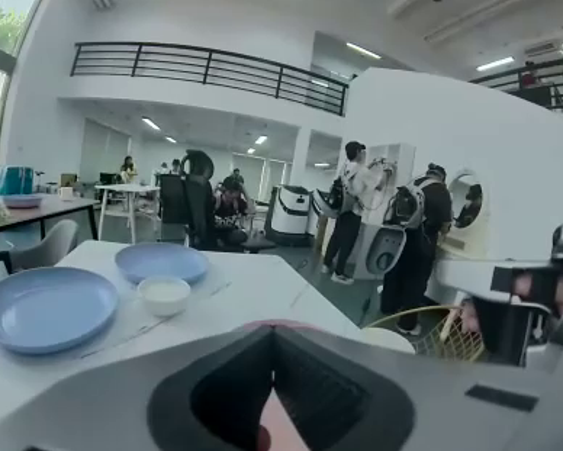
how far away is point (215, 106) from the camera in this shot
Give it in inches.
about 146.8 inches
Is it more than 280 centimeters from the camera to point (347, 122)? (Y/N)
Y
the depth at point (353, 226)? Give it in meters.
about 2.537 meters
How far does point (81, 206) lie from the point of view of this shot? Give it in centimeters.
about 110.8 centimeters
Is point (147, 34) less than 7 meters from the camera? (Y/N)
Y
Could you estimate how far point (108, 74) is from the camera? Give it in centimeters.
about 306.3 centimeters
